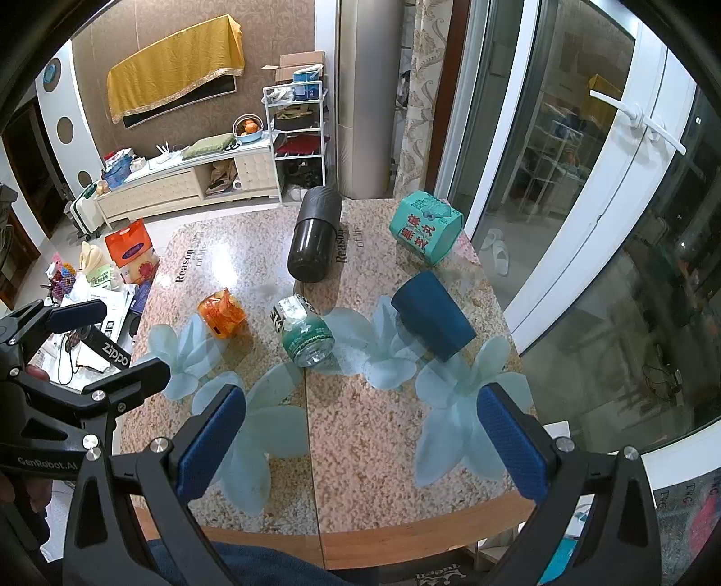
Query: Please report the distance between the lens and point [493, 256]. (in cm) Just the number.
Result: 157.0
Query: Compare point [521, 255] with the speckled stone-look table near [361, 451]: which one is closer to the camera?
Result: speckled stone-look table near [361, 451]
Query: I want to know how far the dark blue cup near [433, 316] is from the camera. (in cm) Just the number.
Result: 35.5
